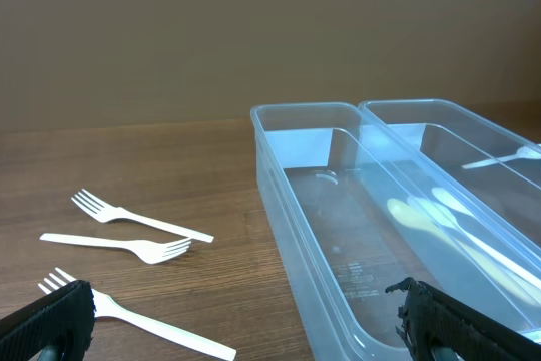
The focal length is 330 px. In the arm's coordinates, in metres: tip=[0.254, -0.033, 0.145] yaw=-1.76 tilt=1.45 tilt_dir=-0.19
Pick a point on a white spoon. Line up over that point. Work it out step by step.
White spoon: at (525, 153)
Going straight down, the gripper lands: below the image
Offset right in the image ≈ 0.277 m
Offset up in the image ≈ 0.226 m
Image right, in the arm's axes = (cos(yaw), sin(yaw)) = (cos(-1.76), sin(-1.76)) = (-0.188, -0.982)
Image up, in the arm's axes = (-sin(yaw), cos(yaw)) = (0.982, -0.188)
Move = offset right × image right + offset up × image up = 0.277 × (-0.188, -0.982) + 0.226 × (0.982, -0.188) = (0.170, -0.315) m
Target = tip + move = (0.254, -0.033) + (0.170, -0.315) = (0.424, -0.348) m
Distance to move = √(0.170² + (-0.315)²) = 0.358 m
Lined up before moving (within 0.02 m)? 0.358 ≥ 0.02, so no
